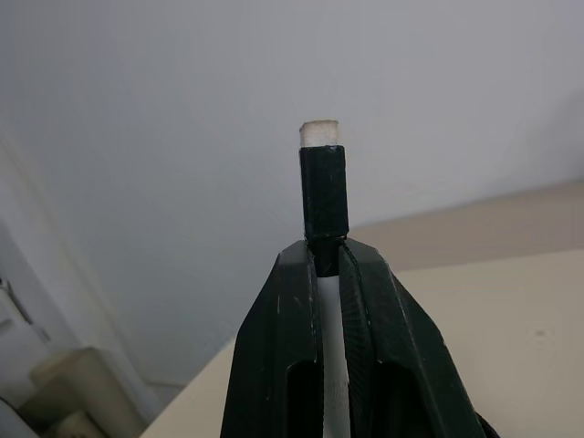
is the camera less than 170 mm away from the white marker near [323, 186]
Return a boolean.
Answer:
true
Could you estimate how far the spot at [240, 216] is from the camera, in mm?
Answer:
801
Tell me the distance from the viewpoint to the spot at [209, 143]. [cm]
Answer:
76.7
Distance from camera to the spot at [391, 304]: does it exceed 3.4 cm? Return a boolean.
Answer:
true
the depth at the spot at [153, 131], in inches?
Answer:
31.4
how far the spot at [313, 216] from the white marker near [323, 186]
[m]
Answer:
0.008
